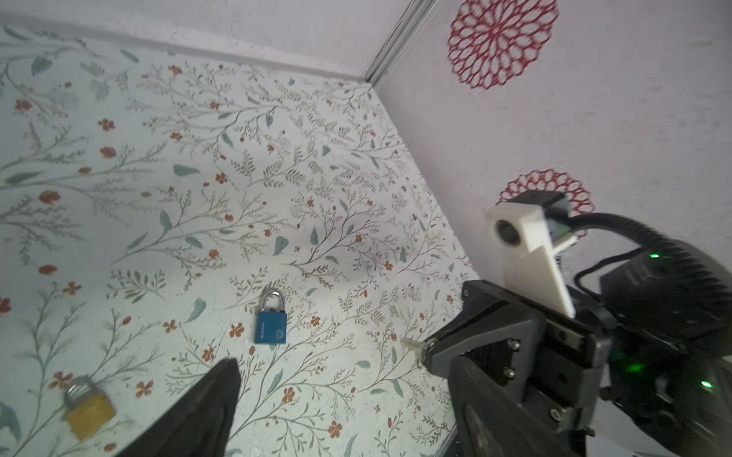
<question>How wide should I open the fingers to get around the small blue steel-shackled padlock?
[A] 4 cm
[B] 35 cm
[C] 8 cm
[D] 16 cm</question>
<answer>A</answer>
